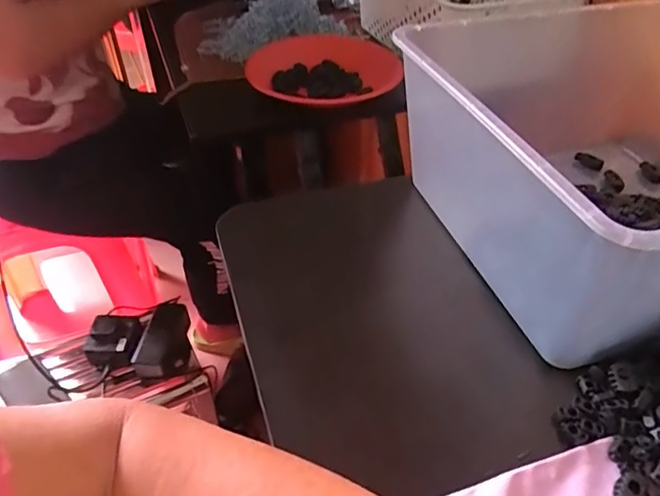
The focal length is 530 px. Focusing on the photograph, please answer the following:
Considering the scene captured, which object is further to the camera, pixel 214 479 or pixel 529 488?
pixel 529 488

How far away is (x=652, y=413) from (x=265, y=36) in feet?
2.18

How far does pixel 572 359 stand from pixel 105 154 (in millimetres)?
714

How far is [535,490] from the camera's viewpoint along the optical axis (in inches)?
11.79

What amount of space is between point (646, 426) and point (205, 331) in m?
1.07

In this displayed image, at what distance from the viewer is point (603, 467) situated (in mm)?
309

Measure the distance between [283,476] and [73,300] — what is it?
142.7 centimetres

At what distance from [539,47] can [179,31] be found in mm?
550

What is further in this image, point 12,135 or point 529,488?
point 12,135

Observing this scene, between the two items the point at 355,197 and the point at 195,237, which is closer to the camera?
the point at 355,197

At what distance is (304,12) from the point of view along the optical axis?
0.78 meters

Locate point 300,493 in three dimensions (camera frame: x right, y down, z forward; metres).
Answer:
(-0.013, 0.110, 0.239)

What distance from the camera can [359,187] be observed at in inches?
20.50

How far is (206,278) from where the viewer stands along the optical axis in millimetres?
1109

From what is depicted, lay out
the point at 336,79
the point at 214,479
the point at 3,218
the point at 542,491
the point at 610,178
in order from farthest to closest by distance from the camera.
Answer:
the point at 3,218
the point at 336,79
the point at 610,178
the point at 542,491
the point at 214,479

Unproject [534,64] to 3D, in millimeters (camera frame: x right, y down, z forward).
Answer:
(261, -234, 677)

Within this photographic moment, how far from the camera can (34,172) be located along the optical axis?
2.761 ft

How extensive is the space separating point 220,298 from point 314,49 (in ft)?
2.07

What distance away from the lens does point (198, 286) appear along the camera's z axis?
112.9cm

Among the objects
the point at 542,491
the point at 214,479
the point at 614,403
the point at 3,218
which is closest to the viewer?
the point at 214,479

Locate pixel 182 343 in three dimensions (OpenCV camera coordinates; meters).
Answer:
(-0.256, 0.166, 0.919)

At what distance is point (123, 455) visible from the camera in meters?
0.26

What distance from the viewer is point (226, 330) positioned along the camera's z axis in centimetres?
127.5
